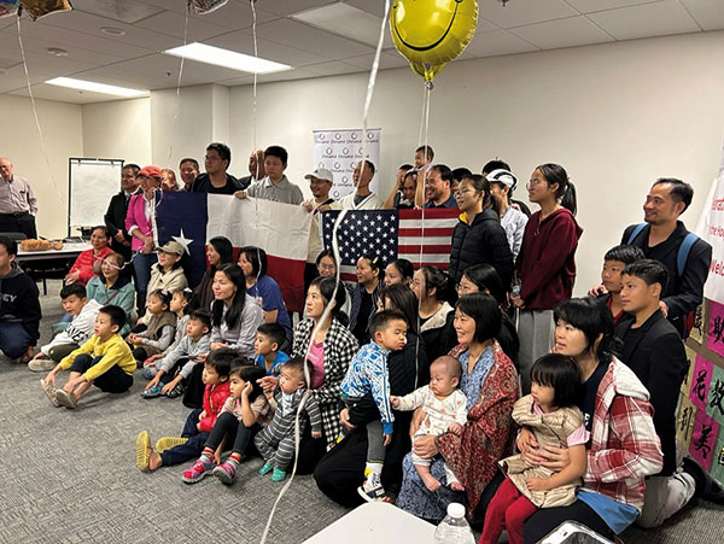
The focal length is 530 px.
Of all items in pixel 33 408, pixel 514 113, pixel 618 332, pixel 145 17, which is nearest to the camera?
pixel 618 332

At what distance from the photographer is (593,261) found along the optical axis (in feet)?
16.1

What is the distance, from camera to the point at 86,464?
258 centimetres

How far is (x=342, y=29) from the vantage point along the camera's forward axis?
4660 millimetres

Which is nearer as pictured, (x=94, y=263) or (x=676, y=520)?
(x=676, y=520)

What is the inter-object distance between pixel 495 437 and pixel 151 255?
11.6 feet

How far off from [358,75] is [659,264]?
5.00 metres

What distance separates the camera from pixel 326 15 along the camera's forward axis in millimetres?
4270

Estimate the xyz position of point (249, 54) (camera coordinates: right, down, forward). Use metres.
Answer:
(-1.19, -2.30, 5.62)

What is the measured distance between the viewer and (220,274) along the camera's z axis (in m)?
3.34

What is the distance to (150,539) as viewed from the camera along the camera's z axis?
2.03 meters

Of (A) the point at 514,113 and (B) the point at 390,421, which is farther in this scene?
(A) the point at 514,113

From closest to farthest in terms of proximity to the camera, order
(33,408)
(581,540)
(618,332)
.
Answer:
(581,540) → (618,332) → (33,408)

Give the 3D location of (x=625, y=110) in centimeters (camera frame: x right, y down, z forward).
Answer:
(227, -139, 458)

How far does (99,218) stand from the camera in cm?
888

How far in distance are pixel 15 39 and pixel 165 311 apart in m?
3.34

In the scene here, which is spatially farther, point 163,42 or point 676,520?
point 163,42

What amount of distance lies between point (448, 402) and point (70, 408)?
2.42m

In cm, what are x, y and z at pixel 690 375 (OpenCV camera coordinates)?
(183, 58, 296)

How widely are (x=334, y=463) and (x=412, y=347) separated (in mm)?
603

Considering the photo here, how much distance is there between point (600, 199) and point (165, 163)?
6178mm

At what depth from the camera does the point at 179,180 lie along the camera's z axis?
9070 mm

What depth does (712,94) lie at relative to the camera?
4.18 metres
